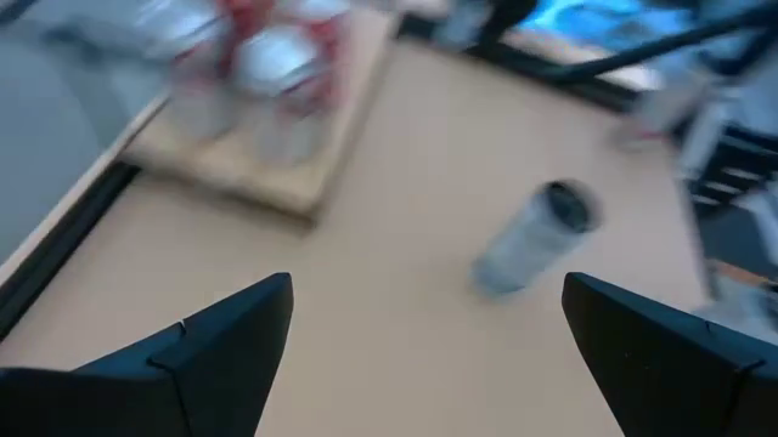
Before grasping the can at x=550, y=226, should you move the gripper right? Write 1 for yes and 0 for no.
1

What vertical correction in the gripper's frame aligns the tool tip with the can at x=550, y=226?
Down by 5.6 centimeters.

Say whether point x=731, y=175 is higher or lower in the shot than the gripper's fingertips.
Higher.

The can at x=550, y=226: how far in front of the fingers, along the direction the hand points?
Approx. 20.2 centimeters.

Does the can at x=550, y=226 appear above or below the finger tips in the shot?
Above.

